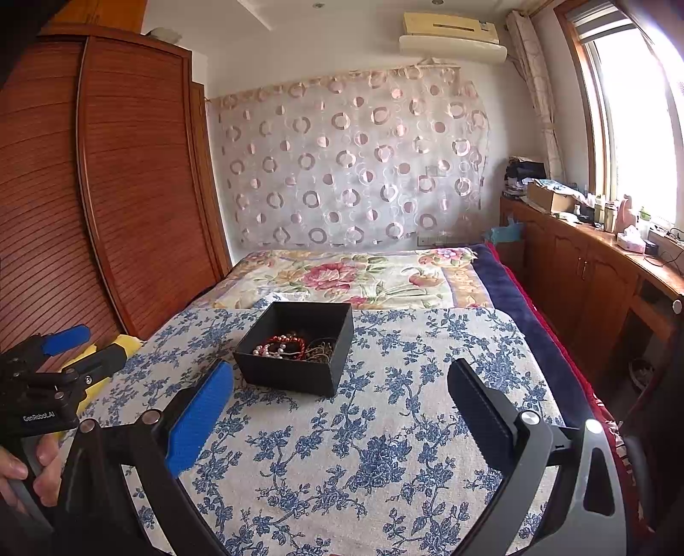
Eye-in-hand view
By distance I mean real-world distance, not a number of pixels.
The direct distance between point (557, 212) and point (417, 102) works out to 131 cm.
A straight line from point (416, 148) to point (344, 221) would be 86 cm long.
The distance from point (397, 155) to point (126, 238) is 189 cm.
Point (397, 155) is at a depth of 186 cm.
